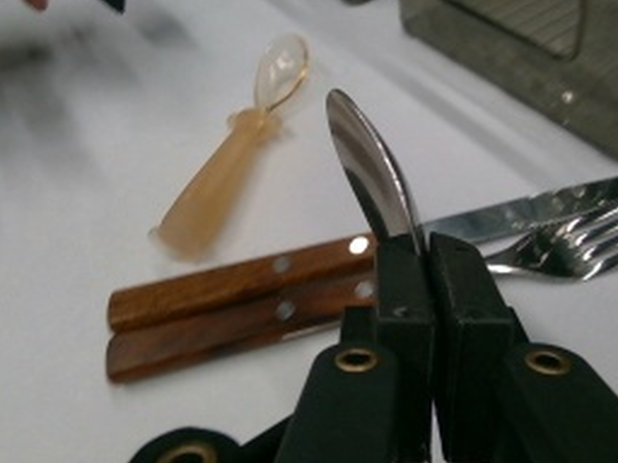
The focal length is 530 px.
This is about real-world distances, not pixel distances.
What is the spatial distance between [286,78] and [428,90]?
76 mm

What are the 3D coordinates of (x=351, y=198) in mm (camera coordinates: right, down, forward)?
(17, -13, 210)

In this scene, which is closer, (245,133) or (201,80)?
(245,133)

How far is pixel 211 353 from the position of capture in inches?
6.79

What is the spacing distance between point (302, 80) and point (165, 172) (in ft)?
0.271

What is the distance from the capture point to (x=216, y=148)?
0.250 m

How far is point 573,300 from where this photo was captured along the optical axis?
160mm

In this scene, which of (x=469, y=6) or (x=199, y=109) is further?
(x=199, y=109)

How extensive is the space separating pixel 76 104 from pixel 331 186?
0.547 feet

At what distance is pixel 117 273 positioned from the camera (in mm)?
213

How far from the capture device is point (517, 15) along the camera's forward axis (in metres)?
0.199

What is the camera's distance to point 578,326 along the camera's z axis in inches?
6.08

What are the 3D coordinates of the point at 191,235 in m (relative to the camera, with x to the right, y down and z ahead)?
(-0.043, 0.001, 0.202)

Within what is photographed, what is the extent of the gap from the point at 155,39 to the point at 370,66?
14.2cm

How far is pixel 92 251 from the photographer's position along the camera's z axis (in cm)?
22.4

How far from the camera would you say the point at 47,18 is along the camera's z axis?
1.239 feet

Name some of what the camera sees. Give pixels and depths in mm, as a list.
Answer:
- metal spoon [368, 174]: 123 mm

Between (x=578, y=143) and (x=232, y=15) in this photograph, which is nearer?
(x=578, y=143)
